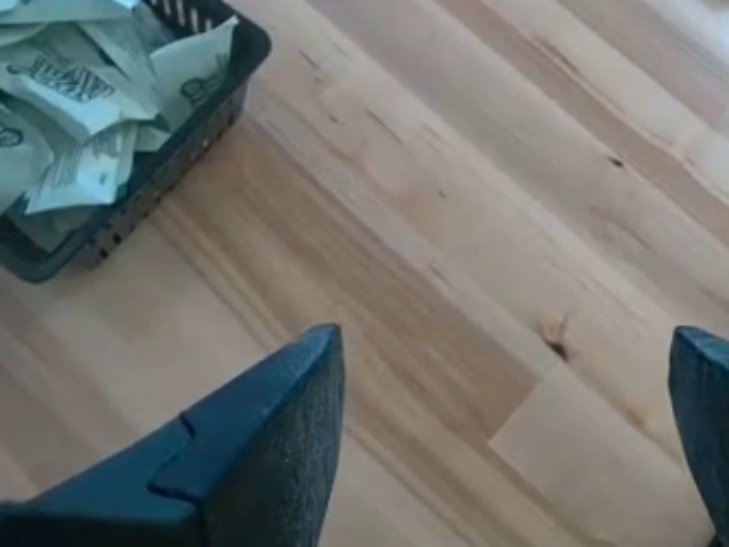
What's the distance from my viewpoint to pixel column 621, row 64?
31.5 centimeters
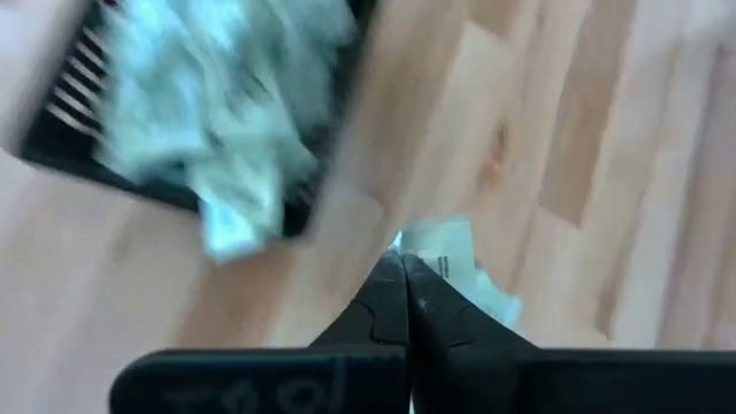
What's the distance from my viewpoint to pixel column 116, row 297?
18.0 centimeters
